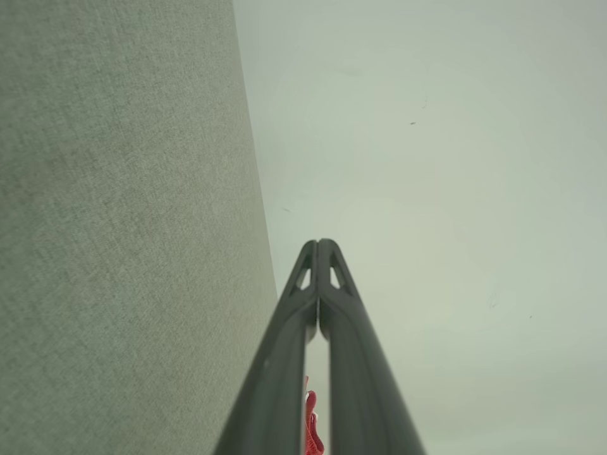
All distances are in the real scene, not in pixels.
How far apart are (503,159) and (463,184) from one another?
0.196ft

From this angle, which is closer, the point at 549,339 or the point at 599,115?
the point at 599,115

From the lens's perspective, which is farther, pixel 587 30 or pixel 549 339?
pixel 549 339

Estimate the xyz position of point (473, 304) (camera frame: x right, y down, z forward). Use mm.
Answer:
(256, 116, 448)

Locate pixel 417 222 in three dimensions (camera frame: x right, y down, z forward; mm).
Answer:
(158, -6, 422)

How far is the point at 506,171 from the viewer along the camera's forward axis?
385 millimetres

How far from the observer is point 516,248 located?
1.343ft

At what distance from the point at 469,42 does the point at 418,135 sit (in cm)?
11.9

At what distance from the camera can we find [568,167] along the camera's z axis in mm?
366

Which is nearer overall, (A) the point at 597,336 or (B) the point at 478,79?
(B) the point at 478,79

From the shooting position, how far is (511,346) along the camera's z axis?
1.527 ft

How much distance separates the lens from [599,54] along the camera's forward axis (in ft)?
1.090

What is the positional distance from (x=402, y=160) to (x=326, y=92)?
0.431ft

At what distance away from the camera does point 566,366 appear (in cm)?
45.8

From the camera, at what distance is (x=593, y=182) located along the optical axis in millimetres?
373

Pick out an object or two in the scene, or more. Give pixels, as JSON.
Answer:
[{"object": "red garment", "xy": [312, 424]}]

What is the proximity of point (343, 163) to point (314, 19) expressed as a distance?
17.7 centimetres

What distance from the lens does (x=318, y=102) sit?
16.01 inches
